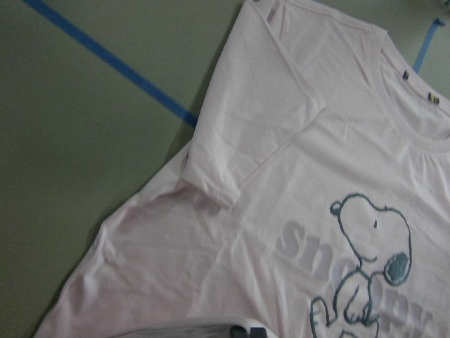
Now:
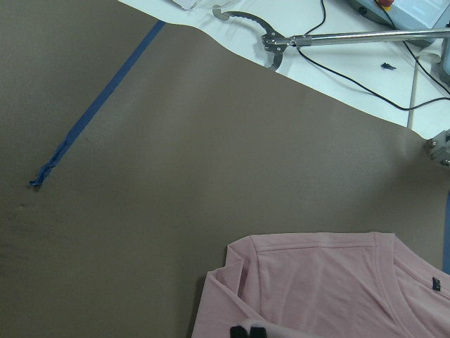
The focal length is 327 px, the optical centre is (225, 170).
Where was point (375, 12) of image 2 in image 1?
out of view
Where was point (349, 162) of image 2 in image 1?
out of view
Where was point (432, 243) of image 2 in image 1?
[411, 50]
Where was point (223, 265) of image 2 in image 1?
out of view
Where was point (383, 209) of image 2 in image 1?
[384, 13]
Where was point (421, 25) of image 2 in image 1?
out of view
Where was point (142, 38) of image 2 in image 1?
out of view
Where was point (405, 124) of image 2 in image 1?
out of view
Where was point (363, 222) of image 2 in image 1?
[367, 16]
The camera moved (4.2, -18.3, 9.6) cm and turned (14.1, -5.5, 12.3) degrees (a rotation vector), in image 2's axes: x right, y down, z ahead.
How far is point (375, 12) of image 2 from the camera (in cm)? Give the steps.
Same point in image 1: out of view, so can't triangulate
Depth ≈ 64.0 cm
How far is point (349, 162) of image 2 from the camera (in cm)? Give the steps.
Same point in image 1: out of view, so can't triangulate
Depth ≈ 36.9 cm
